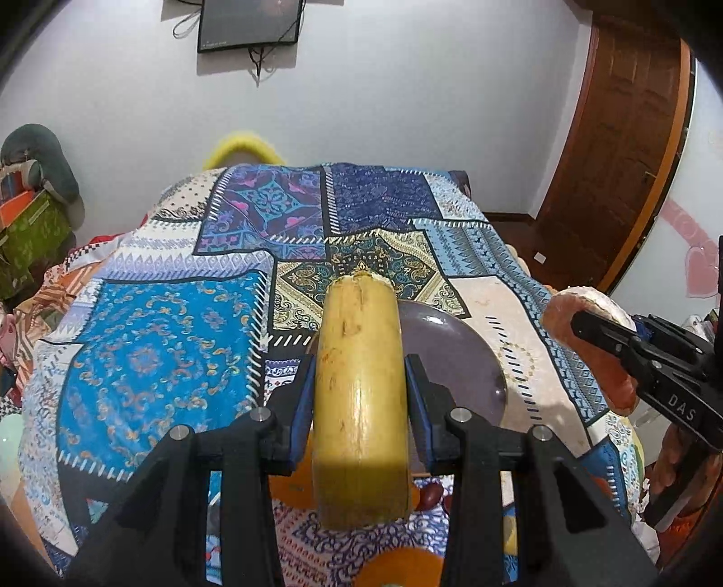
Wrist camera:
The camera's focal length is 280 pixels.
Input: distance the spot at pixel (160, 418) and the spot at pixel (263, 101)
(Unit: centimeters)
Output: 118.0
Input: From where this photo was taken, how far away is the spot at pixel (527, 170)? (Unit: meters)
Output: 1.630
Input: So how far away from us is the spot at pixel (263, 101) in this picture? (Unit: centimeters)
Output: 90.4
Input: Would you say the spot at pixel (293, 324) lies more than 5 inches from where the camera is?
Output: yes
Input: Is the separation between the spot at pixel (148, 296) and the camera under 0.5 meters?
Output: yes
